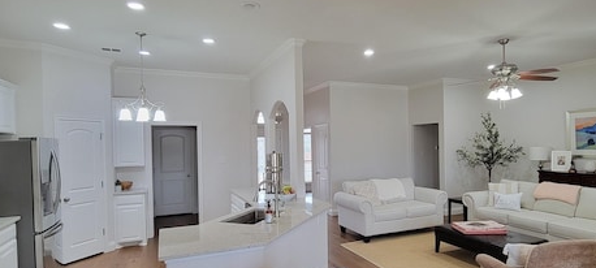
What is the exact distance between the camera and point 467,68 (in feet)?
20.2

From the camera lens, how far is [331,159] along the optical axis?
725cm

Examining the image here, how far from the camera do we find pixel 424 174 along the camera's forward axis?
8155mm

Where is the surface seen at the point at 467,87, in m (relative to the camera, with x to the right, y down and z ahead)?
(3.56, -0.96, 7.36)

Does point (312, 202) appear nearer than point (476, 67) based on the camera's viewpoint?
Yes

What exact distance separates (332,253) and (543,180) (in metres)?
3.96

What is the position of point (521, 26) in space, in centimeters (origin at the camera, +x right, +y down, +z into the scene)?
(249, -119, 393)

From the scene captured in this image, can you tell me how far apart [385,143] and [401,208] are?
2.40 metres

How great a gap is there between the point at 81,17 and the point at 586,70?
23.3ft

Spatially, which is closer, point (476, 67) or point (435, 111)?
point (476, 67)

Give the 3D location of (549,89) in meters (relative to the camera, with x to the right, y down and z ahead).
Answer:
(4.49, -0.79, 6.21)

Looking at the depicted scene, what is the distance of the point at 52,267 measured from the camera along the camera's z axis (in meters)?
3.91

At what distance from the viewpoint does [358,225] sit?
18.0 feet

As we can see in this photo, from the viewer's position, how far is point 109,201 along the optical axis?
5251 mm

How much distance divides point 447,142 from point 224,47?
4.91 meters

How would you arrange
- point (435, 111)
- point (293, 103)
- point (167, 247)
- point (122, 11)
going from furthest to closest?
point (435, 111)
point (293, 103)
point (122, 11)
point (167, 247)

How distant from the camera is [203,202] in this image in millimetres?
6105

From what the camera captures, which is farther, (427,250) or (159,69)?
(159,69)

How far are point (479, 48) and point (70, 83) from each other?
551 centimetres

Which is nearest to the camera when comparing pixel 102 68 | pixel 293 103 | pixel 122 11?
pixel 122 11

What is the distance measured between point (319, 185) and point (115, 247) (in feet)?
13.6

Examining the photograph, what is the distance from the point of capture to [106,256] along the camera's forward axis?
16.1ft

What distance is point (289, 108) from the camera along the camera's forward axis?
437 cm
